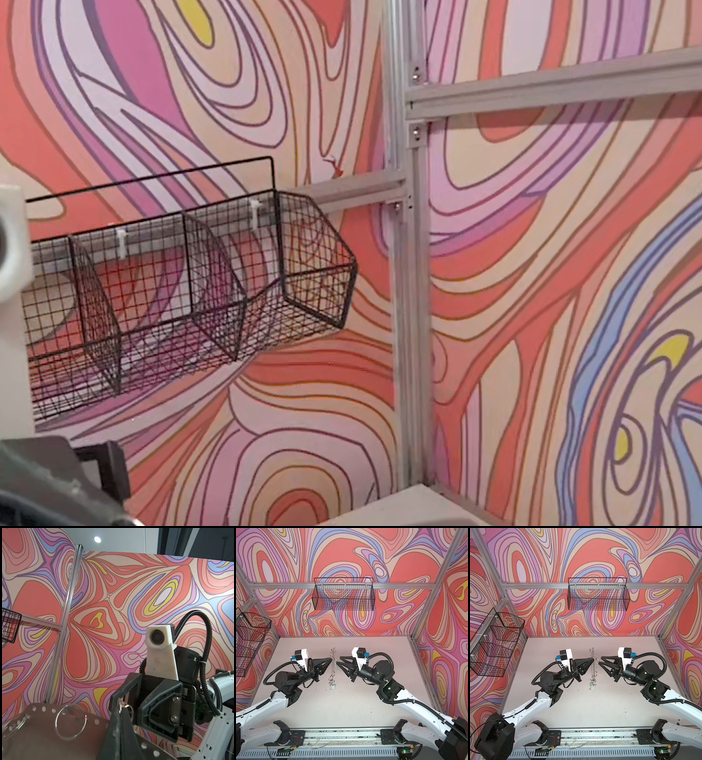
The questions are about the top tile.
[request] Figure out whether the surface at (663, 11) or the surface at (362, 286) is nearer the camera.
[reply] the surface at (663, 11)
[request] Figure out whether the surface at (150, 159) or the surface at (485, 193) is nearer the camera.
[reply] the surface at (150, 159)
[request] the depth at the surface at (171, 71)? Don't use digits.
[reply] seventy centimetres
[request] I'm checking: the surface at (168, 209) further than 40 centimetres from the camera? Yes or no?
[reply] yes
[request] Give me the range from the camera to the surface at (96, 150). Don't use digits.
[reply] sixty-six centimetres
